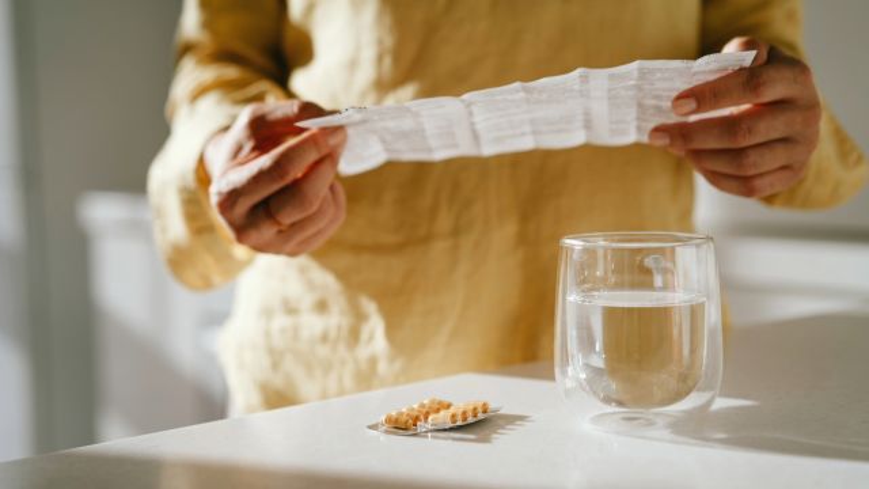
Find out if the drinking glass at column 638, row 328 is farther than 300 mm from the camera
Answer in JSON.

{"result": true}

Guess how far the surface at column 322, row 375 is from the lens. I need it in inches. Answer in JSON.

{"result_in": 47}

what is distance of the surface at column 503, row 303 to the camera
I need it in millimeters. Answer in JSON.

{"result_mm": 1177}

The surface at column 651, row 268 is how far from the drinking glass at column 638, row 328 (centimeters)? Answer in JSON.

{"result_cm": 3}

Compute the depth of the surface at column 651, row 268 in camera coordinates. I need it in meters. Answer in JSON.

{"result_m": 0.84}

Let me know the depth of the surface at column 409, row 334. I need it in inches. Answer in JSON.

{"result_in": 46}

